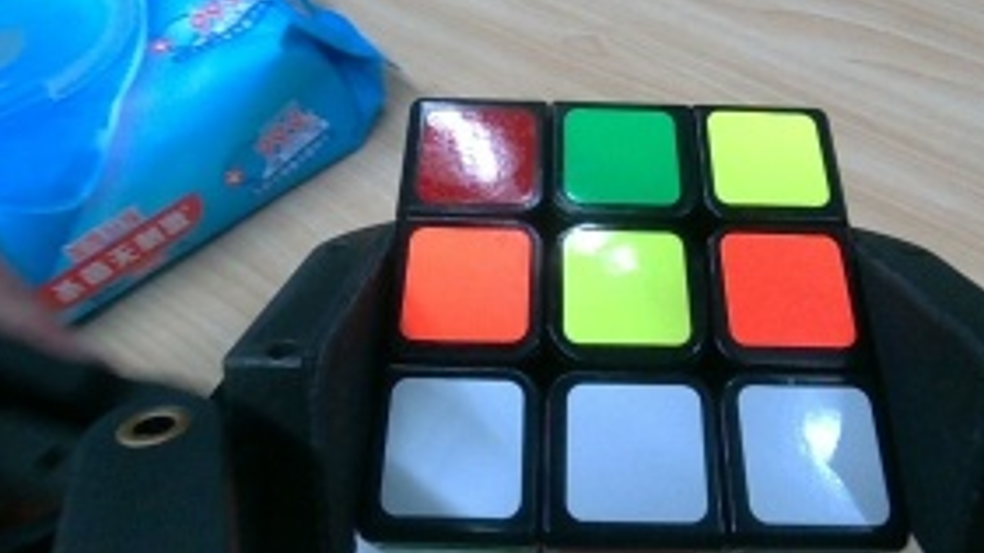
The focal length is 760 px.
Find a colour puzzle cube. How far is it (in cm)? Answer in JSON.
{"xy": [628, 421], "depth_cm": 8.7}
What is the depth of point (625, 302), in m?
0.10
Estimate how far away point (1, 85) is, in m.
0.24
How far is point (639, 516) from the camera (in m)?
0.08
